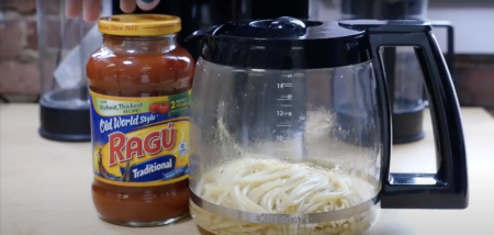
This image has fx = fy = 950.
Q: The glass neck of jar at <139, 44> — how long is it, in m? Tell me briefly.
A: It's about 0.060 m long.
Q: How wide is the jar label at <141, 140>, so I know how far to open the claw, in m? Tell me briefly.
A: Roughly 0.078 m.
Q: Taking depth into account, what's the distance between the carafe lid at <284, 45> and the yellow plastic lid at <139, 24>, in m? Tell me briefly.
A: About 0.119 m apart.
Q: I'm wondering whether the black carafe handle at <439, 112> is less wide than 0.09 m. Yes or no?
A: Yes.
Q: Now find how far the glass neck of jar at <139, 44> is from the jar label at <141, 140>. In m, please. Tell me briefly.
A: Roughly 0.079 m in a straight line.
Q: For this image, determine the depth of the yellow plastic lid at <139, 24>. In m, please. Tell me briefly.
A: It's roughly 0.748 m from the lens.
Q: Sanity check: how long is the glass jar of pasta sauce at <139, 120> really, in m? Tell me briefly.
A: I'd say 0.171 m.
